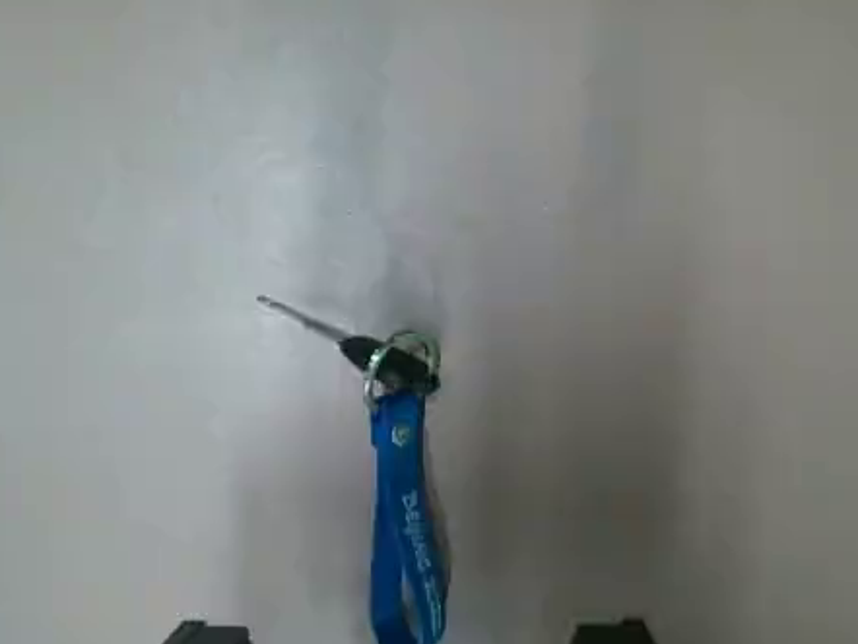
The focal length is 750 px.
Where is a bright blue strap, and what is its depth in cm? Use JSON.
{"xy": [406, 559], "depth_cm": 24.9}
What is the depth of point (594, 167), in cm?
25.3
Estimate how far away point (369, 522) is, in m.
0.264
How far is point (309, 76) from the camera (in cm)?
24.3
